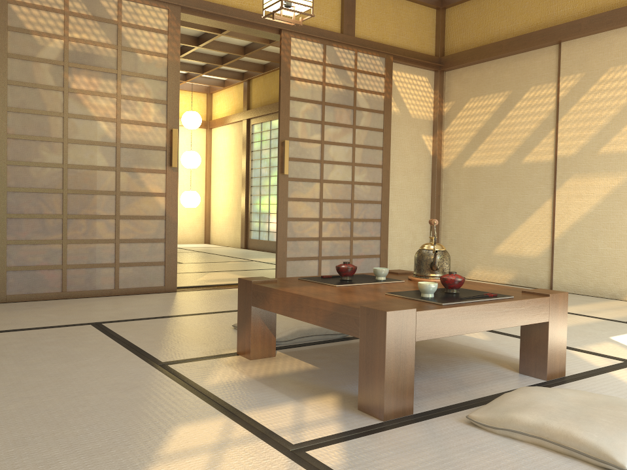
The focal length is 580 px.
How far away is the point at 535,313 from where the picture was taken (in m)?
2.27

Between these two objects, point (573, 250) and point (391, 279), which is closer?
point (391, 279)

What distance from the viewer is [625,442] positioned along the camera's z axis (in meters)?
1.55

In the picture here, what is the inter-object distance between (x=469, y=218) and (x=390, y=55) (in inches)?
73.4

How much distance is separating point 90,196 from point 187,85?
711 centimetres

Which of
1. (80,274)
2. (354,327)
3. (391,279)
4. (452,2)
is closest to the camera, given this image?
(354,327)

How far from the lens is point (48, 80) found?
4028mm

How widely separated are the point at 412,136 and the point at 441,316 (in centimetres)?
447

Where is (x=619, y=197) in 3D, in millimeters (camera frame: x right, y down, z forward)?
(2513, -312, 4785)

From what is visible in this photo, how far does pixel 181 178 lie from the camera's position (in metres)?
10.9

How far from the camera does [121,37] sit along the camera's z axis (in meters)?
4.30

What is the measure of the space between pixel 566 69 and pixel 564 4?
58cm

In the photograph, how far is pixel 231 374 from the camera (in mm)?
2315

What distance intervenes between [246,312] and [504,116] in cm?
412

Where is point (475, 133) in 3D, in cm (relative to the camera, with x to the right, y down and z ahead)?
(168, -105, 601)

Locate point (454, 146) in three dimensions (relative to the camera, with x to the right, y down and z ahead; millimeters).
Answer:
(1519, -950, 6244)

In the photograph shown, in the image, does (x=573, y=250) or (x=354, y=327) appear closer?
(x=354, y=327)

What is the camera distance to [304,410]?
1926mm

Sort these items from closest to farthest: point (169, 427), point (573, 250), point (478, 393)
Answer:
point (169, 427) → point (478, 393) → point (573, 250)

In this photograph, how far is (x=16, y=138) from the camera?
3932 mm

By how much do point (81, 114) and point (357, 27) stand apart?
2.86 m

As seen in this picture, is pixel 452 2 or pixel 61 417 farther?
pixel 452 2

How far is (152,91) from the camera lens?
446cm
